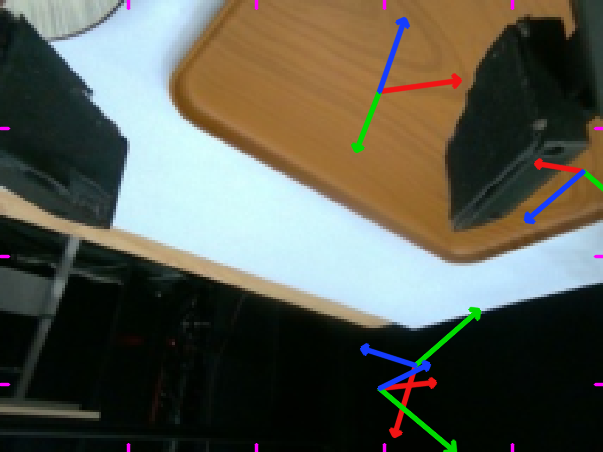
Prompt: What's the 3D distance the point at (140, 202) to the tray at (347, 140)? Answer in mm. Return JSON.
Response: {"estimate_mm": 218}

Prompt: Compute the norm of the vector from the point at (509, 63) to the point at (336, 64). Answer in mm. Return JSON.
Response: {"estimate_mm": 198}

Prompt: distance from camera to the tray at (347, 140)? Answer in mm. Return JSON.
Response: {"estimate_mm": 313}

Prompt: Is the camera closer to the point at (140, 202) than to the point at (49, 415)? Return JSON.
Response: {"estimate": true}

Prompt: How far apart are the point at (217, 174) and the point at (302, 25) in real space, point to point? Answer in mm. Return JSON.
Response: {"estimate_mm": 165}

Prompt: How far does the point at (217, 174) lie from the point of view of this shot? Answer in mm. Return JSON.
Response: {"estimate_mm": 362}

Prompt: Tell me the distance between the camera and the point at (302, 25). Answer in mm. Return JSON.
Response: {"estimate_mm": 231}

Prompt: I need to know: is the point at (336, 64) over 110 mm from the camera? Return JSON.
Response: {"estimate": true}

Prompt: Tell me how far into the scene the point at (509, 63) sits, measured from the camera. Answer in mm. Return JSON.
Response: {"estimate_mm": 69}

